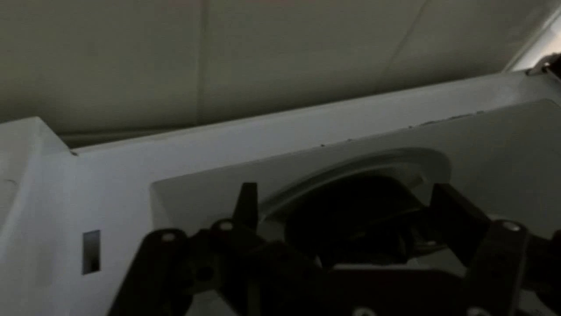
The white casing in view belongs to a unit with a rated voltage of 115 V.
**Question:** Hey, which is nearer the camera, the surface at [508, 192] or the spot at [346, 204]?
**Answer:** the spot at [346, 204]

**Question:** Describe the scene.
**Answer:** A black gripper reaches up from the bottom of the frame in front of a white panel or casing with a dark, rounded opening. There is a small rectangular slot on the left side of the white surface. A plain, pale surface with faint vertical seams fills the background.

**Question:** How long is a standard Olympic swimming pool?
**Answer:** A standard Olympic swimming pool is 50 metres long.

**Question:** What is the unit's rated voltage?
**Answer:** The unit is rated at 115 V.

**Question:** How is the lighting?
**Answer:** Dim, with deep shadows

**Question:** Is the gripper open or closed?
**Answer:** The gripper is open, with its two fingers apart.

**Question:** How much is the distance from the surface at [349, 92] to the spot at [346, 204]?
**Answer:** 97mm

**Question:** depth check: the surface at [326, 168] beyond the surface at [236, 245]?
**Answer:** yes

